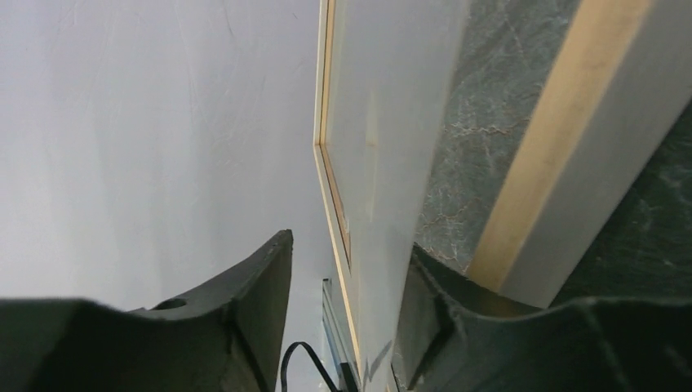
### which is deeper the point at <179, 20> or the point at <471, 189>
The point at <179, 20>

### How far back from the lens is the point at <640, 72>?
6.4 cm

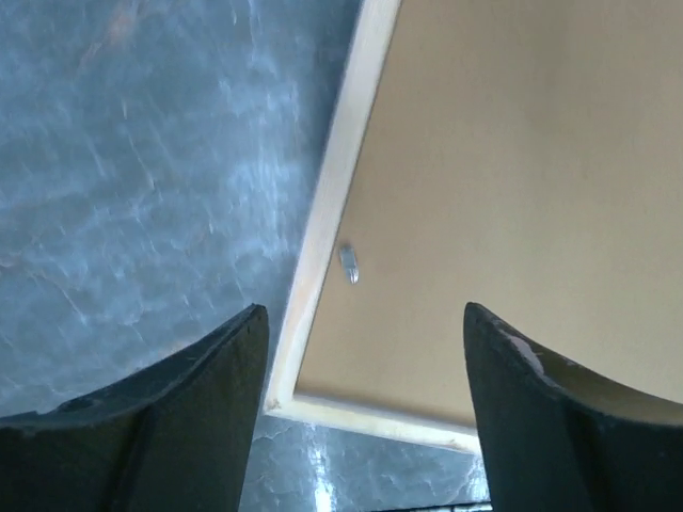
### which is deeper the point at <312, 301> or the point at <502, 463>
The point at <312, 301>

### How far back from the lens is the point at <340, 415>?
29.5 cm

